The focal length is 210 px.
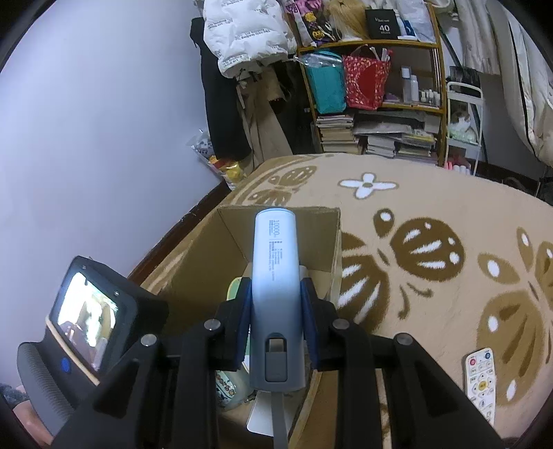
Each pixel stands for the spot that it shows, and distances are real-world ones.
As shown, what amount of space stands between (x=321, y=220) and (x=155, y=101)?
1135mm

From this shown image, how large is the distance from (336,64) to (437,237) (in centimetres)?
88.3

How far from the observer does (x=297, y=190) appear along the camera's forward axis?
1.423 feet

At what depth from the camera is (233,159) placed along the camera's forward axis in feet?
3.597

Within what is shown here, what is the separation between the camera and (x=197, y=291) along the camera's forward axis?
0.217 metres

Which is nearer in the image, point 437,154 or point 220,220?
point 220,220

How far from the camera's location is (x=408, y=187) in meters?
0.343

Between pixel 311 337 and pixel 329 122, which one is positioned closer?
pixel 311 337

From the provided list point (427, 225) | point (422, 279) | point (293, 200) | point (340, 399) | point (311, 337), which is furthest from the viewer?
point (293, 200)

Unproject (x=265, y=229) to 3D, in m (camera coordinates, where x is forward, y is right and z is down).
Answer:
(0.120, -0.006, 0.000)

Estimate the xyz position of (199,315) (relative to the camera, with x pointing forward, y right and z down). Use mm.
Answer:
(218, -88, 99)

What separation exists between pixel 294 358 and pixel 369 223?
0.875 ft

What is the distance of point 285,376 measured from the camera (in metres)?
0.080

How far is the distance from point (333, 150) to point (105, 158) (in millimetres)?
1180

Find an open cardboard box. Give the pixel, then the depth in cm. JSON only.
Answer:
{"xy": [321, 238], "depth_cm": 22.9}

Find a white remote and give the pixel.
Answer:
[481, 376]

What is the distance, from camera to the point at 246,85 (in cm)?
85.8

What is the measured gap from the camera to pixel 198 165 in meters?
1.174

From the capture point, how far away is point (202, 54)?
0.750 metres

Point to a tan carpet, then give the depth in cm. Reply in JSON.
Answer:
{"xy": [432, 207], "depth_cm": 29.2}
